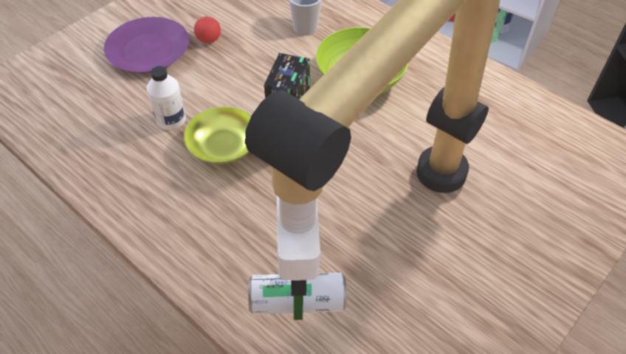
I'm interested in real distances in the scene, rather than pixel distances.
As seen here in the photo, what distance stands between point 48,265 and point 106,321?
0.27 m

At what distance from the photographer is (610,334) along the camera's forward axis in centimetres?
169.1

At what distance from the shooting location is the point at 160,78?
45.91 inches

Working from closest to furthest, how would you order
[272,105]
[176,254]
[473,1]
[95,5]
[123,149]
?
[272,105], [473,1], [176,254], [123,149], [95,5]

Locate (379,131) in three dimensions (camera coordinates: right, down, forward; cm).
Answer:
(13.7, -9.3, 125.5)

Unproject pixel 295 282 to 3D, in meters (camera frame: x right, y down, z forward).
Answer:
(-0.021, 0.124, 0.725)

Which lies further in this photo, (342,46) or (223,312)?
(342,46)

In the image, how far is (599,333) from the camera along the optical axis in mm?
1693

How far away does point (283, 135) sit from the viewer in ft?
1.91

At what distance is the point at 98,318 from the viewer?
171.5 cm

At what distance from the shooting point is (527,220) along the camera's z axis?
112.2 cm

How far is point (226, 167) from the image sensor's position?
1.20 metres

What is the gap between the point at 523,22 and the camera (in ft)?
8.24

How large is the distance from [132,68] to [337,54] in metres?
0.45

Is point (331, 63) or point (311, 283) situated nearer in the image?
point (311, 283)

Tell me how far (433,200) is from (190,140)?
1.595ft

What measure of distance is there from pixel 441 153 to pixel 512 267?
23.2 cm
